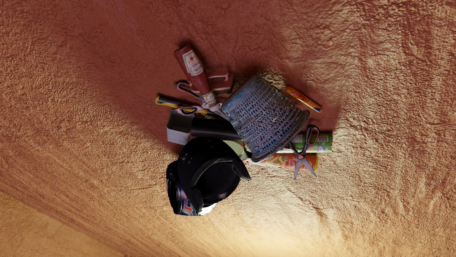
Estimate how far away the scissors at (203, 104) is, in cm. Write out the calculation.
Opposite edges: (175, 82), (227, 119)
True size across the line of sight ≈ 21.4 cm
Size in pixels = √((227 − 175)² + (119 − 82)²) = 64 px
Focal length ≈ 330 px
Distance from the camera = focal length × true size ÷ size in pixels = 330 × 21.4 ÷ 64 = 110.3 cm
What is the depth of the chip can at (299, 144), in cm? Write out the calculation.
Opposite edges: (277, 152), (332, 151)
True size across the line of sight ≈ 19.8 cm
Size in pixels = √((332 − 277)² + (152 − 151)²) = 55 px
Distance from the camera = focal length × true size ÷ size in pixels = 330 × 19.8 ÷ 55 = 118.8 cm
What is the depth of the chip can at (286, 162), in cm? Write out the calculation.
Opposite edges: (261, 161), (317, 167)
True size across the line of sight ≈ 22.2 cm
Size in pixels = √((317 − 261)² + (167 − 161)²) = 56 px
Distance from the camera = focal length × true size ÷ size in pixels = 330 × 22.2 ÷ 56 = 130.8 cm
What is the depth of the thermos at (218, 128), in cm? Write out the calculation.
Opposite edges: (190, 132), (241, 137)
True size across the line of sight ≈ 17.6 cm
Size in pixels = √((241 − 190)² + (137 − 132)²) = 51 px
Distance from the camera = focal length × true size ÷ size in pixels = 330 × 17.6 ÷ 51 = 113.9 cm
